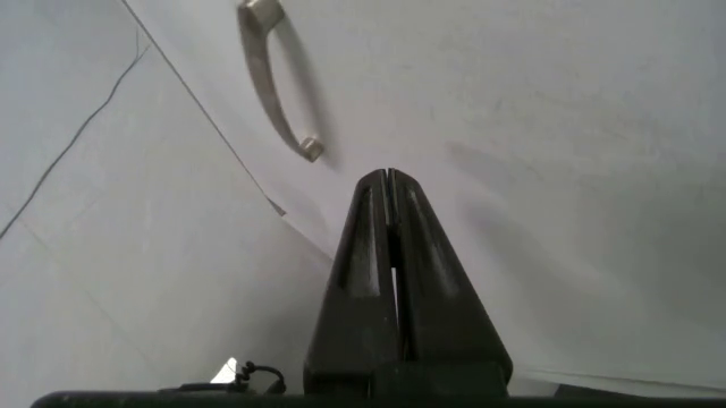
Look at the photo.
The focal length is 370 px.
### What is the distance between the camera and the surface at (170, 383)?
0.746 m.

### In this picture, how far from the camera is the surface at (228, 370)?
0.746 m.

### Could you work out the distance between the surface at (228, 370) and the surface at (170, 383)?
0.121 m.

